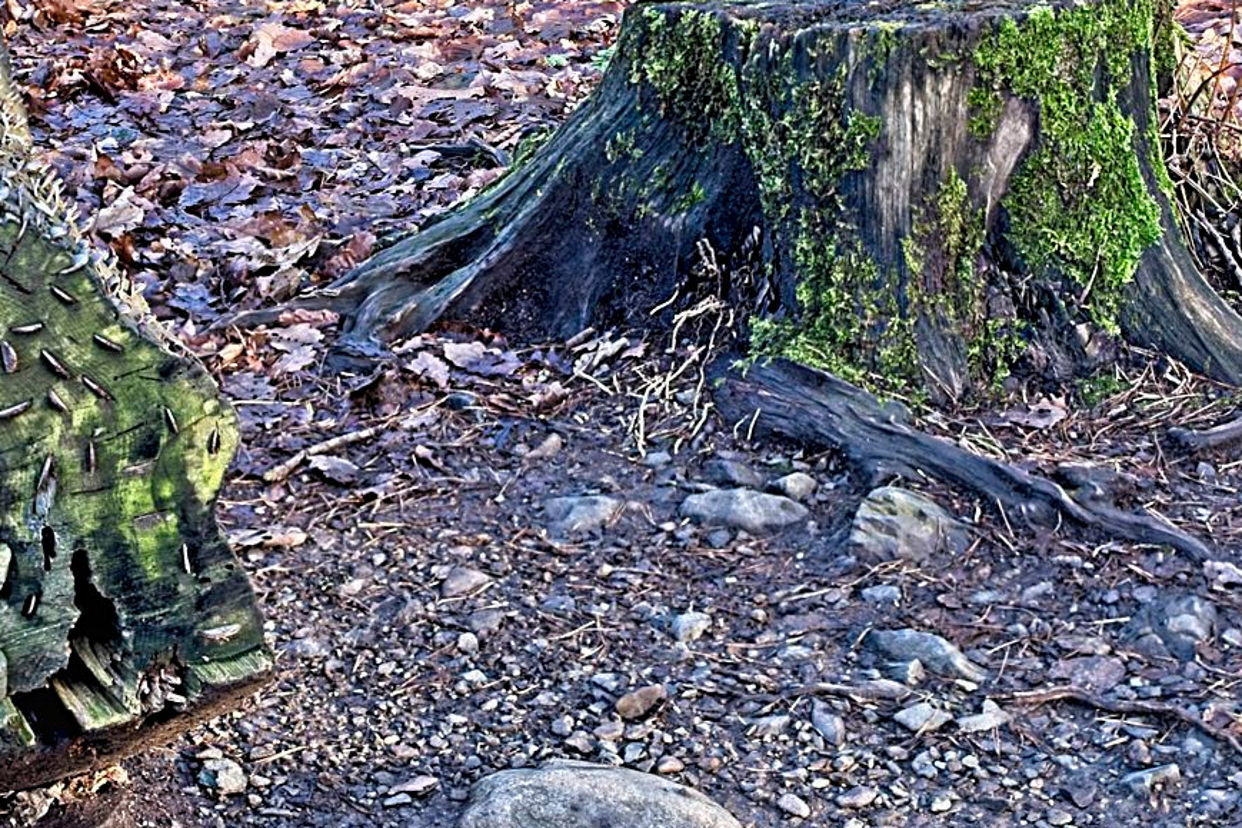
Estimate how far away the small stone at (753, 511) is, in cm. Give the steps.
Edge pixels: (682, 503), (811, 519)
Actual span ≈ 24.3 cm
Span in the image = √((811 - 682)² + (519 - 503)²) = 130 px
Focal length ≈ 2080 px
Distance = focal length · actual span / span in the image = 2080 · 24.3 / 130 = 388.8 cm
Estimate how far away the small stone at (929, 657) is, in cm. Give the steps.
Edge pixels: (871, 661), (981, 671)
Actual span ≈ 18.4 cm
Span in the image = √((981 - 871)² + (671 - 661)²) = 110 px
Distance = focal length · actual span / span in the image = 2080 · 18.4 / 110 = 347.9 cm
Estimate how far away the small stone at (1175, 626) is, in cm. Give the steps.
Edge pixels: (1124, 628), (1217, 628)
Actual span ≈ 15.6 cm
Span in the image = 1217 - 1124 = 93 px
Distance = focal length · actual span / span in the image = 2080 · 15.6 / 93 = 348.9 cm
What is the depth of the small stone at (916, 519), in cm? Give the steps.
Edge pixels: (850, 527), (968, 532)
Actual span ≈ 21.4 cm
Span in the image = √((968 - 850)² + (532 - 527)²) = 118 px
Distance = focal length · actual span / span in the image = 2080 · 21.4 / 118 = 377.2 cm
